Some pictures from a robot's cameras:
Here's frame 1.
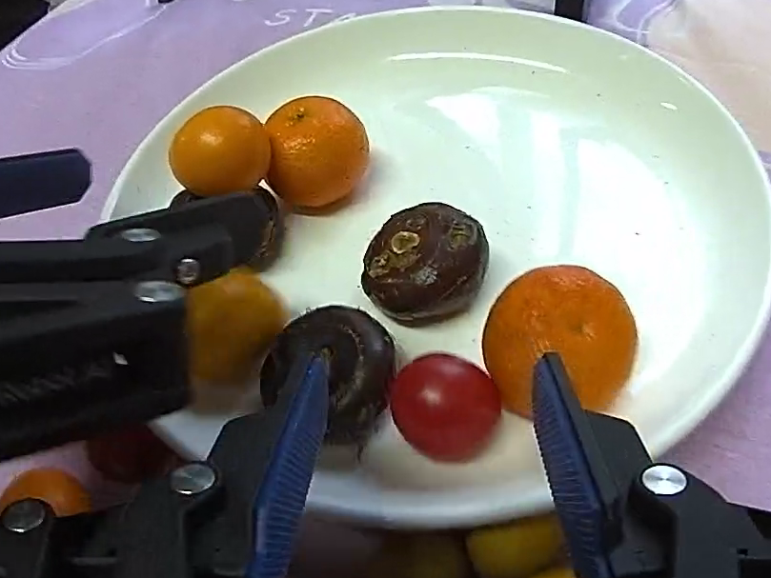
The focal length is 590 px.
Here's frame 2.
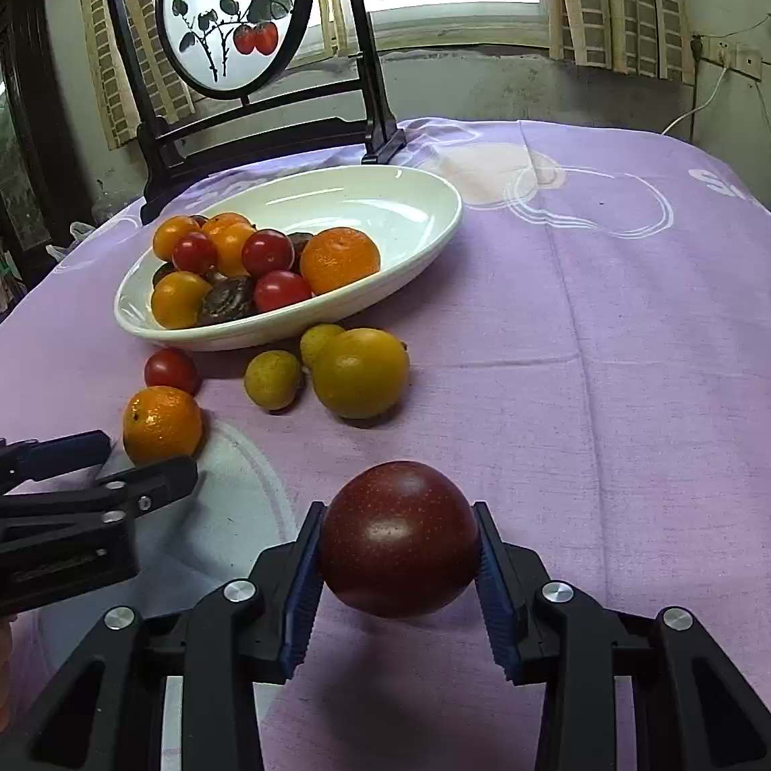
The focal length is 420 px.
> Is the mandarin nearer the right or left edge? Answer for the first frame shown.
right
